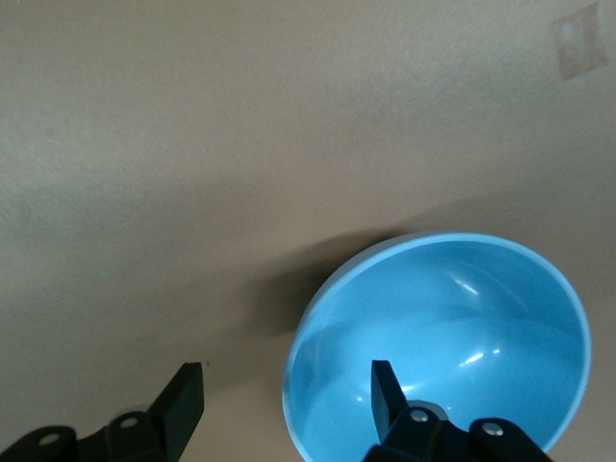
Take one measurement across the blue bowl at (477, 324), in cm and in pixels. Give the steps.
True size: about 12.8 cm
Opposite edges: (290, 353), (589, 336)
Size in the image = sqrt((589 - 290)^2 + (353 - 336)^2) = 299 px
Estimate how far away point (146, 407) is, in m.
0.21
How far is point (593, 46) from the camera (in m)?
0.18
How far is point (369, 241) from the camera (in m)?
0.20
